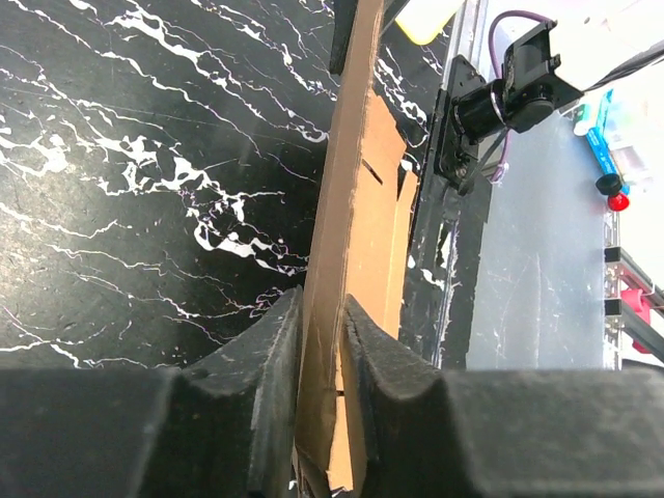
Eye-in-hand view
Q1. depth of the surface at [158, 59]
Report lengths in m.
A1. Depth: 0.311 m.

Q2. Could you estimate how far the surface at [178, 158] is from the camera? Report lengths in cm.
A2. Its depth is about 30.8 cm.

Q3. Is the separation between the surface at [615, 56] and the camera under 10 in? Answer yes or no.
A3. no

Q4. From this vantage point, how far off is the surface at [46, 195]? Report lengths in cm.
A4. That's 25.3 cm.

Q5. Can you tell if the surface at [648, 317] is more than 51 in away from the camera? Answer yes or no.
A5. no

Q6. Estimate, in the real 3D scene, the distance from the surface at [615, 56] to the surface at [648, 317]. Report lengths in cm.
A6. Straight line: 67.7 cm.

